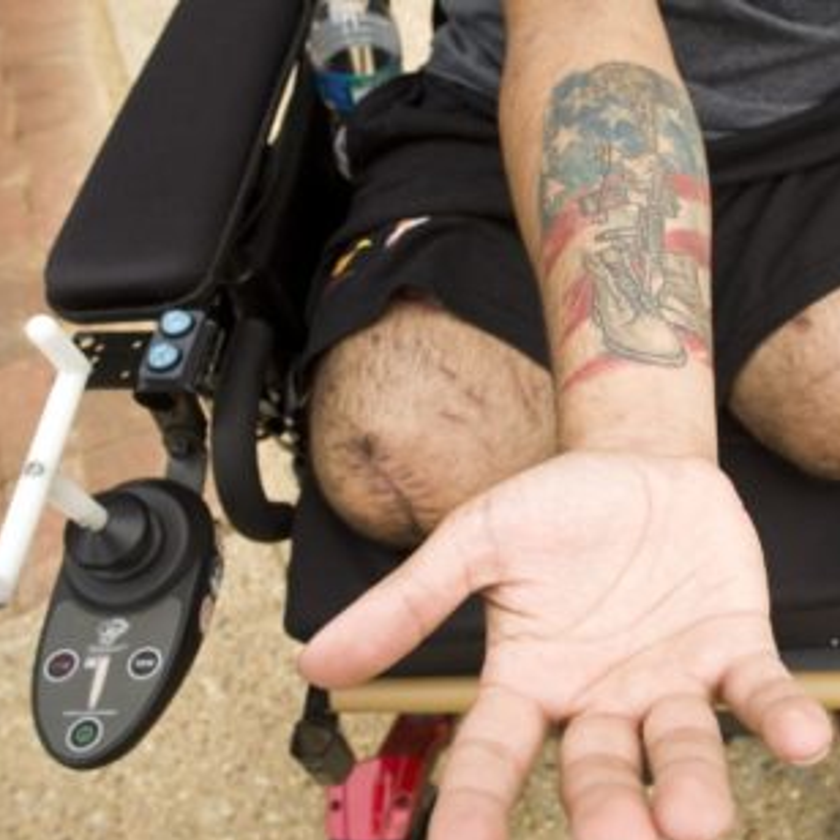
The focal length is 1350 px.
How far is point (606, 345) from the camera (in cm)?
72.3
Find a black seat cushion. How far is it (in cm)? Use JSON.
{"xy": [808, 538], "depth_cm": 80.9}
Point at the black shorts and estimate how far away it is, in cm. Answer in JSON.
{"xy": [759, 205], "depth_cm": 86.7}
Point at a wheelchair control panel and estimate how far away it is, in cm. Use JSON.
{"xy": [110, 546], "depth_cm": 75.1}
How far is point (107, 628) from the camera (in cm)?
75.1
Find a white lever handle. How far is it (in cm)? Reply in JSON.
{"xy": [34, 481], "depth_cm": 70.9}
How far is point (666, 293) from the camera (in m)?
0.74
